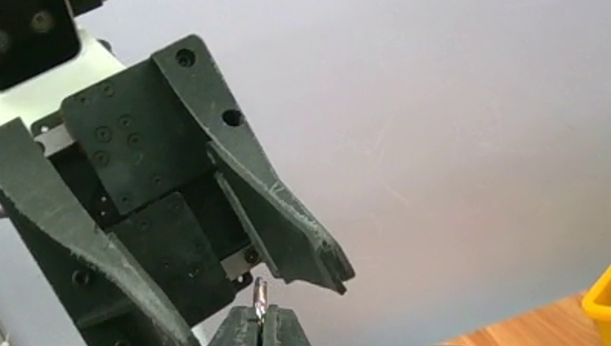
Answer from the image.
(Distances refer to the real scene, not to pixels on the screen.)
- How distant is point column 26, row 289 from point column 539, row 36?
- 66.1 centimeters
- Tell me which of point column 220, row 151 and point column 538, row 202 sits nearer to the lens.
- Point column 220, row 151
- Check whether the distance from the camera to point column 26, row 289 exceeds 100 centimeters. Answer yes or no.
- No
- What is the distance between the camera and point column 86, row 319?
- 22.4 centimeters
